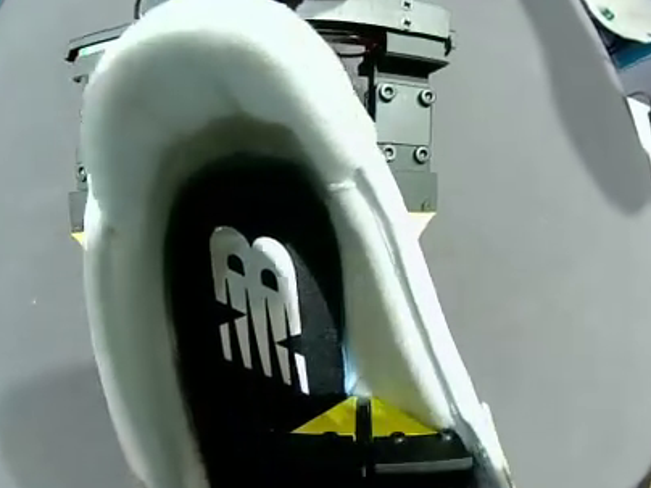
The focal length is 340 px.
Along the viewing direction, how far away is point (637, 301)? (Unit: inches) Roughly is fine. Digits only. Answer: 8
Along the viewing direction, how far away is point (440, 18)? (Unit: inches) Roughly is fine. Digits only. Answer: 4
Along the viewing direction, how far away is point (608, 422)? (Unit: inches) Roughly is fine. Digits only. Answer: 7
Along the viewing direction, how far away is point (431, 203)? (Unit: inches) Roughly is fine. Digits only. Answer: 4
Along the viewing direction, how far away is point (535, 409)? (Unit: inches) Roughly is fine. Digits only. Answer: 7
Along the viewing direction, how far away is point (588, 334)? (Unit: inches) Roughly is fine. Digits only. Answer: 7
